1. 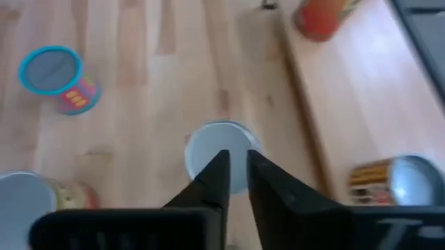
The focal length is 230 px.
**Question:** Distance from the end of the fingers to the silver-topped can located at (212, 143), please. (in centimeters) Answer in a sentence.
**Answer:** From the end effector fingertips to the silver-topped can located at (212, 143) it is 10.2 cm.

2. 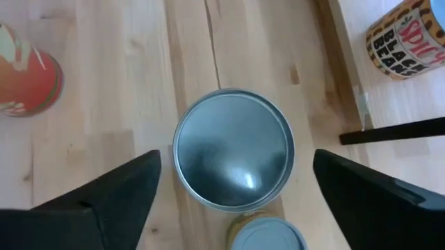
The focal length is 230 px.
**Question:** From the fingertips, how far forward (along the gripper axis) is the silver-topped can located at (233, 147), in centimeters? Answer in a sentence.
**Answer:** In the gripper's forward direction, the gap from the tips to the silver-topped can located at (233, 147) measures 2.4 cm.

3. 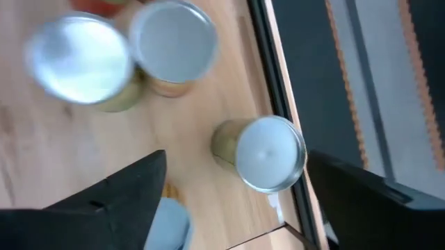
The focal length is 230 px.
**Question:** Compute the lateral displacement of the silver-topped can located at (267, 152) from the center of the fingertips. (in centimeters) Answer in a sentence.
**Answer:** Measured sideways from the fingers, the position of the silver-topped can located at (267, 152) is 3.1 cm to the right.

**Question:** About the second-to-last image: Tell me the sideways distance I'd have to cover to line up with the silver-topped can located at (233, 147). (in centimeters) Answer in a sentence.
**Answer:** The lateral shift required before the jaws line up with the silver-topped can located at (233, 147) is 0.3 cm to the left.

